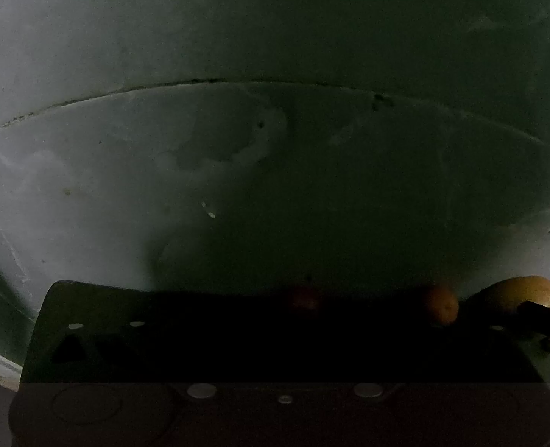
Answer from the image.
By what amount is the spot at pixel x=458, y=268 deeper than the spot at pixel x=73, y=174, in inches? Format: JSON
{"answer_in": 1.0}

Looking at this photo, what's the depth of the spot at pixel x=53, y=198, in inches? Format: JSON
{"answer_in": 5.5}

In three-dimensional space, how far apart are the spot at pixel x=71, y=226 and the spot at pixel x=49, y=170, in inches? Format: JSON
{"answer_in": 1.7}

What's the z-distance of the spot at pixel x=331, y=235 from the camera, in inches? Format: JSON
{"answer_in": 5.7}

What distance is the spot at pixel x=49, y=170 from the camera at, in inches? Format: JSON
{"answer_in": 4.9}

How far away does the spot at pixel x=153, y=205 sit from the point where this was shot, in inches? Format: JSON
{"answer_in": 5.5}

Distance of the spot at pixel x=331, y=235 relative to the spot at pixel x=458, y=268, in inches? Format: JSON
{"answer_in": 3.7}

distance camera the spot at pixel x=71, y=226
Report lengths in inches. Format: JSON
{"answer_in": 6.0}

